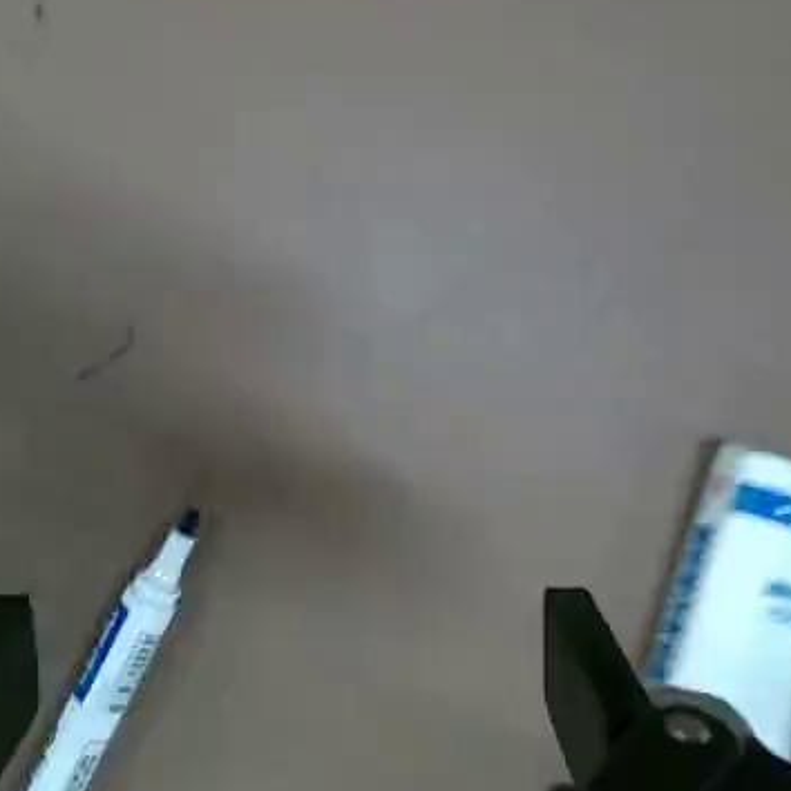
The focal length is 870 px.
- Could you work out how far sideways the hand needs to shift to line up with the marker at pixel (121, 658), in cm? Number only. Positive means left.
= +5.2
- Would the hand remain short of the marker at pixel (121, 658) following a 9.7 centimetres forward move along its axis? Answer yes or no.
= No
